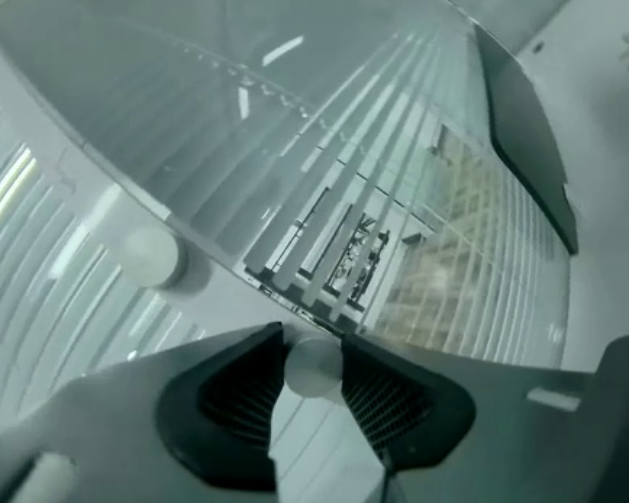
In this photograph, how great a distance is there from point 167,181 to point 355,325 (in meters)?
0.150

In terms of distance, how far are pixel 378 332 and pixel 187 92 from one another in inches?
9.25

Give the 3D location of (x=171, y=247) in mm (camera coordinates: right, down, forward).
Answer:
(-63, -1, 87)

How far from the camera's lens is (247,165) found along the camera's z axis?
139 millimetres

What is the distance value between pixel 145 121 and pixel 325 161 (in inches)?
5.69

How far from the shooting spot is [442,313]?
0.501 ft

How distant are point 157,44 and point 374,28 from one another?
324mm

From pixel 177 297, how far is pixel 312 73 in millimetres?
228

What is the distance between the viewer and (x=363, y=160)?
16.7cm

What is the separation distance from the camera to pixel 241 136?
0.143 meters

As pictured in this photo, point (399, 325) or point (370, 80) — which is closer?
point (399, 325)

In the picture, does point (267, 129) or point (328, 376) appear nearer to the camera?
point (328, 376)

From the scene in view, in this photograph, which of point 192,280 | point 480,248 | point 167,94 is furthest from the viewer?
point 480,248

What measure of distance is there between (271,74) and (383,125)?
118 mm

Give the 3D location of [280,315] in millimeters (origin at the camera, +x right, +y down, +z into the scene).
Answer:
(-17, 32, 108)

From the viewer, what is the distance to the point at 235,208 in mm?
130

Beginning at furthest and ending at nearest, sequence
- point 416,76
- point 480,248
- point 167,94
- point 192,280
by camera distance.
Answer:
point 416,76 > point 480,248 > point 167,94 > point 192,280

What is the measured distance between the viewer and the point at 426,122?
0.203 metres

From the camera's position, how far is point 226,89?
14.9 centimetres

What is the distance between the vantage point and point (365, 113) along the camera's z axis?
18.2 cm

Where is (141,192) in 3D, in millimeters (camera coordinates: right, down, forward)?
(-110, -35, 114)

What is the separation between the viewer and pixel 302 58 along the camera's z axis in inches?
7.14

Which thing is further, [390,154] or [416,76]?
[416,76]
